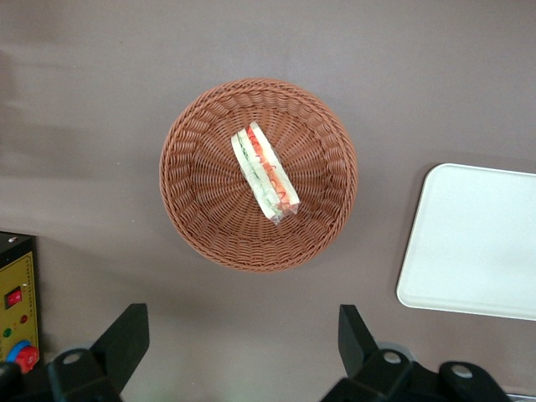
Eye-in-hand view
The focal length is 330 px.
I need to know whether the basket @ (213,208) is less than 300 mm from the hand's fingertips. Answer yes or no. -> no
